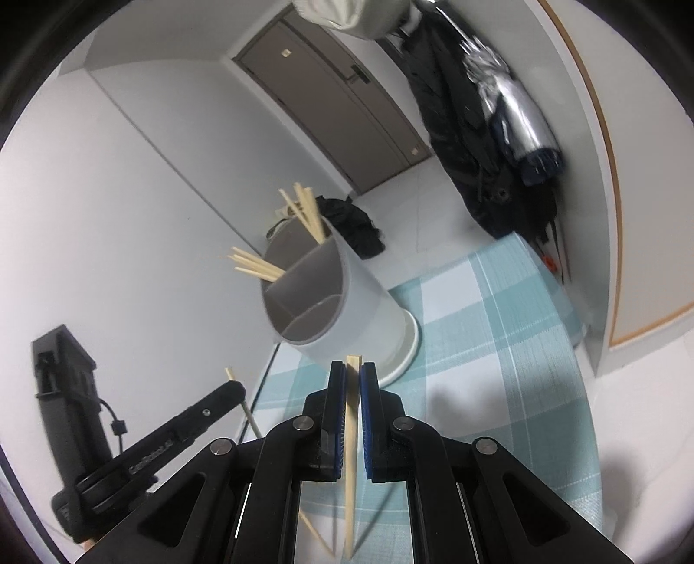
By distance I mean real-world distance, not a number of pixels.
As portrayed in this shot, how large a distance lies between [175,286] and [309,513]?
110.8 centimetres

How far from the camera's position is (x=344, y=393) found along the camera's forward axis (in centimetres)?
9.8

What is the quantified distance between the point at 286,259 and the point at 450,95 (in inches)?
13.16

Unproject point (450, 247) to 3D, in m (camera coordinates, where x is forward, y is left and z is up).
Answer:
(1.081, -0.411, 0.225)

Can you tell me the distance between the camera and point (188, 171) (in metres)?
1.162

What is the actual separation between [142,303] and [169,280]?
17.0cm

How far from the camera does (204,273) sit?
1.125m

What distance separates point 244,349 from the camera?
117.8 cm

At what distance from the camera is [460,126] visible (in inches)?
12.74

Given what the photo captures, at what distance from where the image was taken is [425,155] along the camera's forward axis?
214.2 centimetres

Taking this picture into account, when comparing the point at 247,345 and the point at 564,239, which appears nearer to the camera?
the point at 564,239

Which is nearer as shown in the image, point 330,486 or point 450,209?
point 330,486

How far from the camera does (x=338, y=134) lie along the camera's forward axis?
215.1 centimetres

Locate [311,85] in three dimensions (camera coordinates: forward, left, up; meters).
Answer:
(1.805, 0.378, 1.921)

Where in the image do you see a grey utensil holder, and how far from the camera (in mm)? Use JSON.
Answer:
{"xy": [347, 300], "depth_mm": 222}

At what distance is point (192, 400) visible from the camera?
89.3 centimetres

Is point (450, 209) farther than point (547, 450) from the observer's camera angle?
Yes

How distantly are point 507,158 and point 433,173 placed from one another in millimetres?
1723
